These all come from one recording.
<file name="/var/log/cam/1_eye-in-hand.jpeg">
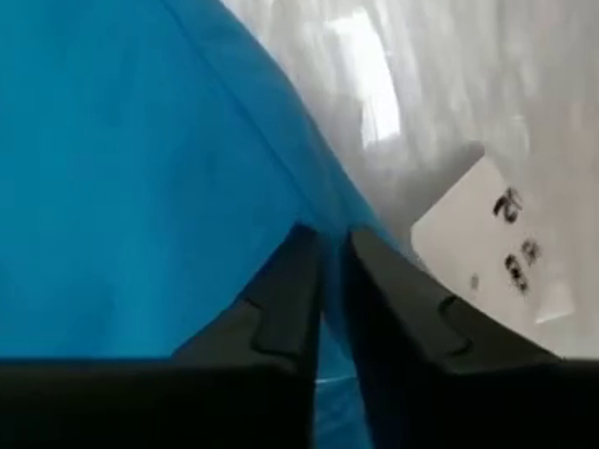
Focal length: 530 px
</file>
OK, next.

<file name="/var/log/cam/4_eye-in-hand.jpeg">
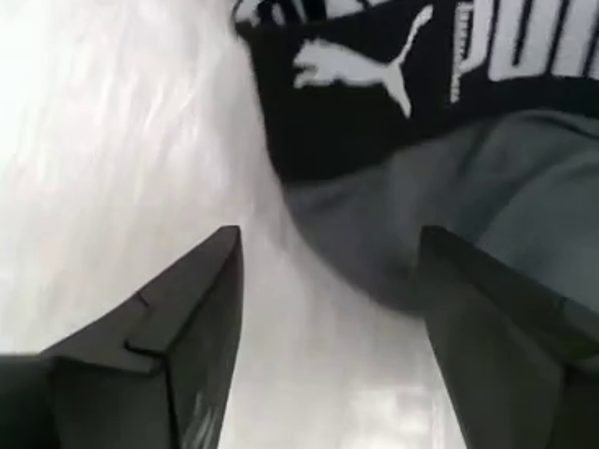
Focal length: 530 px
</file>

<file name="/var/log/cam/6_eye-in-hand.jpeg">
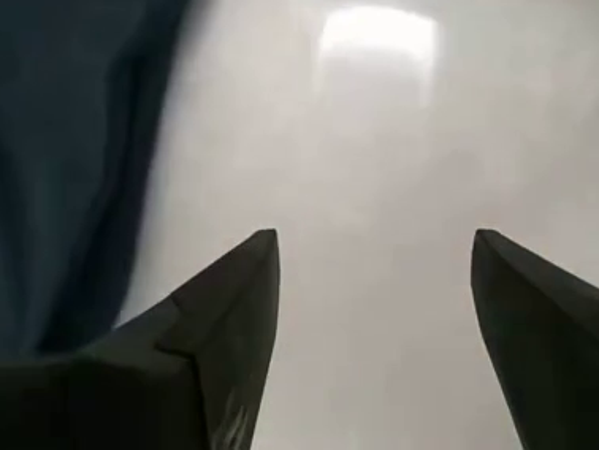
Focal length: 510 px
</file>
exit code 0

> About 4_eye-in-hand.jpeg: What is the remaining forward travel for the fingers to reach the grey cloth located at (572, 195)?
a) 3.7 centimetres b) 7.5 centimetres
a
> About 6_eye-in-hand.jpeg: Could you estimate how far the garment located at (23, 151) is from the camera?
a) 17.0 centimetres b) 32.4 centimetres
b
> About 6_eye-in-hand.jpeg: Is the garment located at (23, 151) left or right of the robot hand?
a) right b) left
b
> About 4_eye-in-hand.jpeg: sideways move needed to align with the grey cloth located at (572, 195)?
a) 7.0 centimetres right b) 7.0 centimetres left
a
